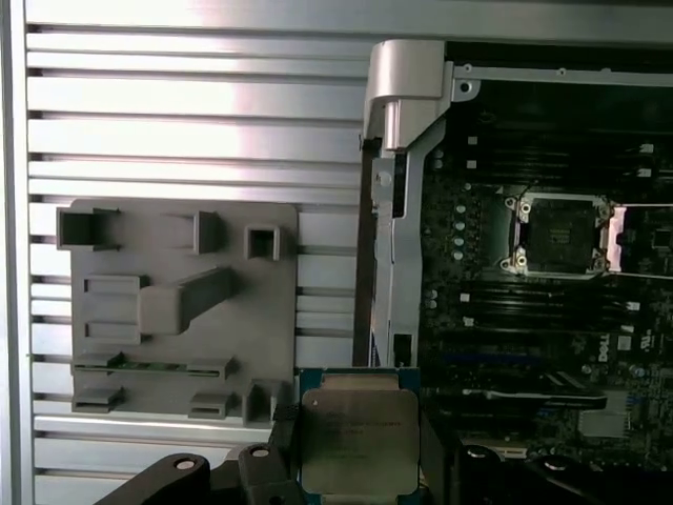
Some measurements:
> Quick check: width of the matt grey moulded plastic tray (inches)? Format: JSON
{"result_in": 8.5}
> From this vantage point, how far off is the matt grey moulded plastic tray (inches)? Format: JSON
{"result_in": 11.3}
